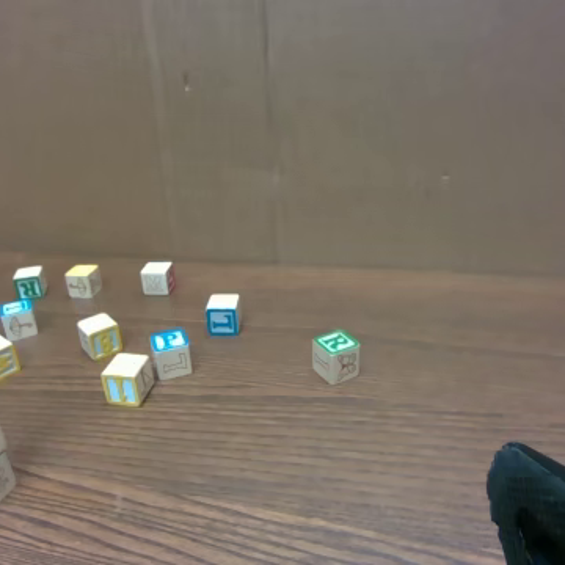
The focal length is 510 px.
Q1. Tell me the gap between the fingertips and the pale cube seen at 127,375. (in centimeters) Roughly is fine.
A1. Approximately 32cm.

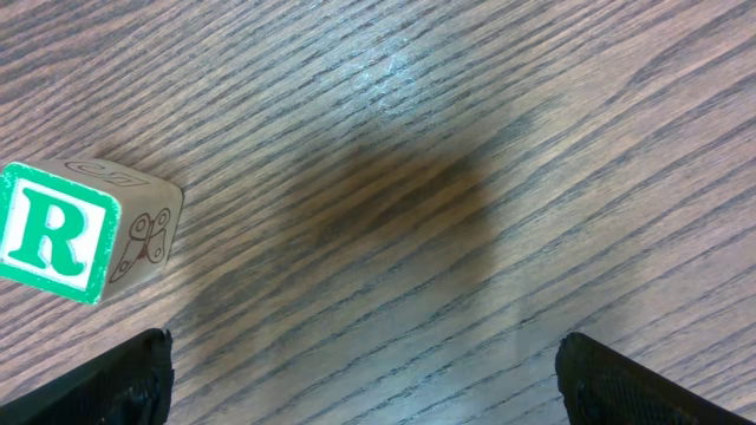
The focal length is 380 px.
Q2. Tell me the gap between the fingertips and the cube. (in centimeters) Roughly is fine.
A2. Approximately 8cm.

